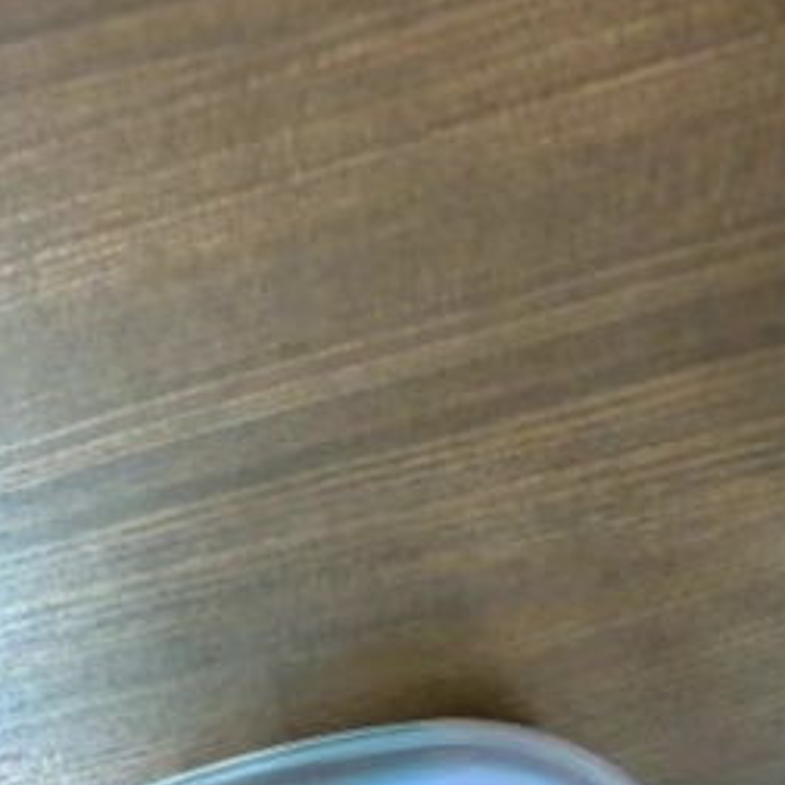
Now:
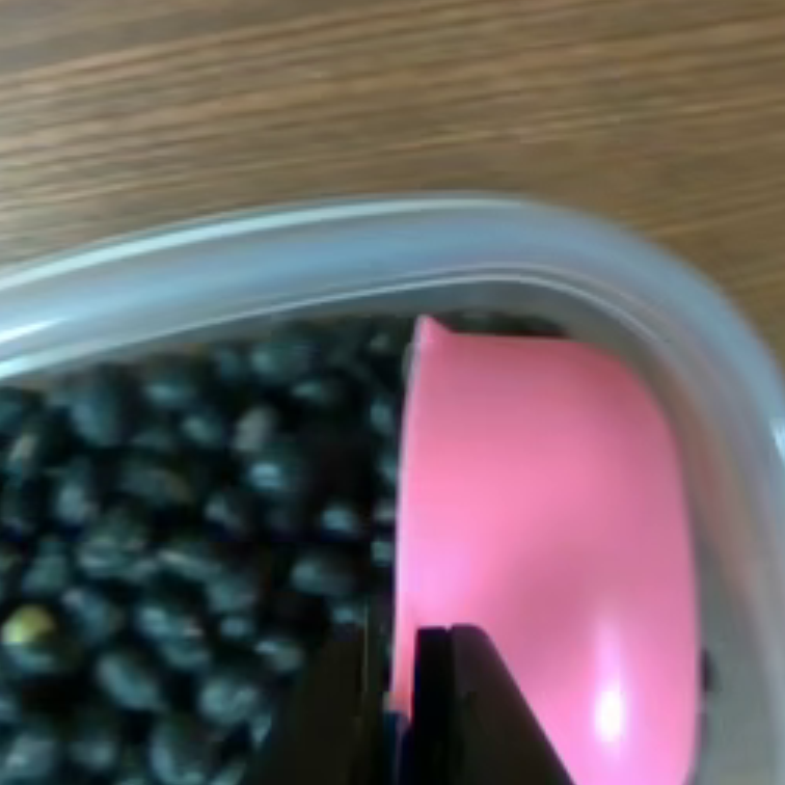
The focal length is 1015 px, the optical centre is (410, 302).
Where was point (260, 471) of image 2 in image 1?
out of view
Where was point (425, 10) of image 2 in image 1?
[395, 460]
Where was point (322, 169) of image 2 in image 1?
[325, 597]
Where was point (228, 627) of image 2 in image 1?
out of view
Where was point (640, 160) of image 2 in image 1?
[583, 567]
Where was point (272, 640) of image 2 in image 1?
out of view
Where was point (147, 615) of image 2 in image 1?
out of view
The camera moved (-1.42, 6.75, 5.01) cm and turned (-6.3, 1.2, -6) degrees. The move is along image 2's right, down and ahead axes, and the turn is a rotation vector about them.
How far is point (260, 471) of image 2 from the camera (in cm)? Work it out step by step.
Match in image 1: out of view, so can't triangulate
Estimated depth ≈ 14.7 cm
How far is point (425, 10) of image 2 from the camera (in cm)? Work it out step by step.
Match in image 1: (395, 460)
Lens distortion: small
Corrected for the turn = (395, 460) rotated by (6.3, -1.2, 6) degrees = (364, 344)
Disparity in y = 344 - 10 = 334 px
Pixels from centre = 344 - 302 = 42 px
Depth = (focal length × move down - pixels from centre × move ahead) / disparity = (1015 × 6.75 - 42 × 5.01) / 334 = (6851.25 - 210.42) / 334 = 6640.83 / 334 = 19.9 cm
